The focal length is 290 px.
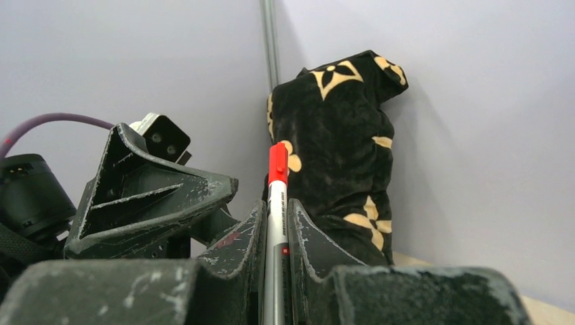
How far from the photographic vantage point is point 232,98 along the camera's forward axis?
87.9 cm

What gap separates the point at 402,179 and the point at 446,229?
164mm

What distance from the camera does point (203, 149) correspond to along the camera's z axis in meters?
0.830

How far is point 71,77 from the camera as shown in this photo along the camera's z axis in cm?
59.2

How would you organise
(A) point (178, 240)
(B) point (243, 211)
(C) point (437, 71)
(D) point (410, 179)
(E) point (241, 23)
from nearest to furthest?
(A) point (178, 240), (C) point (437, 71), (D) point (410, 179), (E) point (241, 23), (B) point (243, 211)

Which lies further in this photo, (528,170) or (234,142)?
(234,142)

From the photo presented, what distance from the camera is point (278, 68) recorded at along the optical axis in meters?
0.988

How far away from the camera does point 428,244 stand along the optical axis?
2.555 ft

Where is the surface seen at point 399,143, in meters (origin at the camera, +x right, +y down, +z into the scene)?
(0.295, -0.054, 0.772)

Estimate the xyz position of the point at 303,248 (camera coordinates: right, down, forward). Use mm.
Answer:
(4, 24, 84)

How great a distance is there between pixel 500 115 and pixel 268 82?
649 mm

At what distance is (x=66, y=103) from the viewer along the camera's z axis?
1.938 feet

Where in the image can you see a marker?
[274,237]

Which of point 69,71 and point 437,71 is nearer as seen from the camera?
point 69,71

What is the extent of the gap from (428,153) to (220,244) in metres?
0.740

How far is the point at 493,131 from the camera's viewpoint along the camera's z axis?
0.619 m

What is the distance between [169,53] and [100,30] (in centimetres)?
15.3

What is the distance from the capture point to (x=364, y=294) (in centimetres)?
3.2
